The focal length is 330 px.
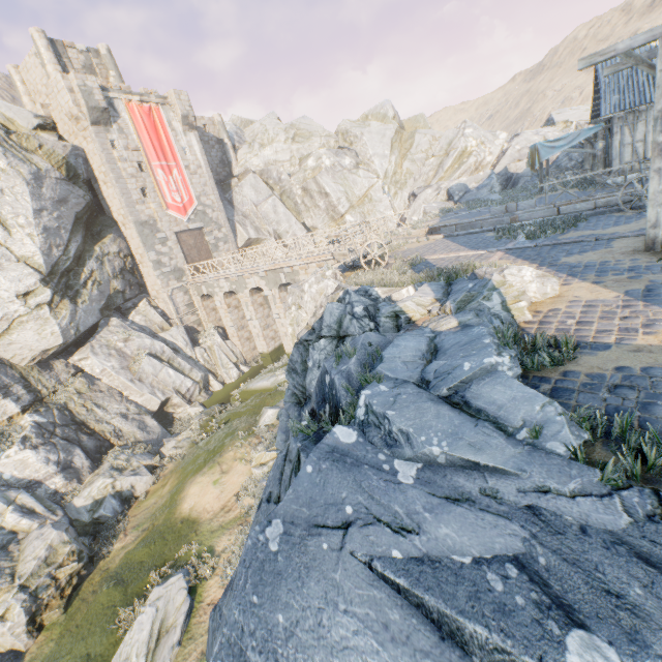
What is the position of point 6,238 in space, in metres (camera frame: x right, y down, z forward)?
(-18.55, -5.30, 18.94)

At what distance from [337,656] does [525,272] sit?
652 cm

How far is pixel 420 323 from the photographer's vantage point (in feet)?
22.2

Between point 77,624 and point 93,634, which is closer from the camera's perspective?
point 93,634

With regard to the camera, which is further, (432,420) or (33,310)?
(33,310)

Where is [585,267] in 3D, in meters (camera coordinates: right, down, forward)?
(5.68, -1.42, 7.37)

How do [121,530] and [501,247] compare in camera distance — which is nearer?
[501,247]

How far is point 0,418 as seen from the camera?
55.8 ft

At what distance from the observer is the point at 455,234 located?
50.5 feet

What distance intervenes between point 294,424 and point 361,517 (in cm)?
219

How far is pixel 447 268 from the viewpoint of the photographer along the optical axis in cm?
898

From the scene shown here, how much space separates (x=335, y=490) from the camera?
2.99 metres

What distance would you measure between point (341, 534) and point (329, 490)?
19.2 inches

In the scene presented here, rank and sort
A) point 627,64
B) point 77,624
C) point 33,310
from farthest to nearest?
1. point 33,310
2. point 77,624
3. point 627,64

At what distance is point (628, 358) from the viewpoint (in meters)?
4.09

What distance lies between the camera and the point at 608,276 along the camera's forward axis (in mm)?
6570

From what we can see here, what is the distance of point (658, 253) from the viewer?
702 cm

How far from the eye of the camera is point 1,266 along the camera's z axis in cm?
1861

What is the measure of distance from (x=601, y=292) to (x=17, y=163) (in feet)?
94.9

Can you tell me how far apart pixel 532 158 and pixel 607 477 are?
2236 centimetres

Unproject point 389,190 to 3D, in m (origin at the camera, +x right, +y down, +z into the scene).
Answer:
(6.37, -15.27, 36.06)

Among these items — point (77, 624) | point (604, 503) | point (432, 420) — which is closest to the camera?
point (604, 503)

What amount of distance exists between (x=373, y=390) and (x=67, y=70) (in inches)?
1461
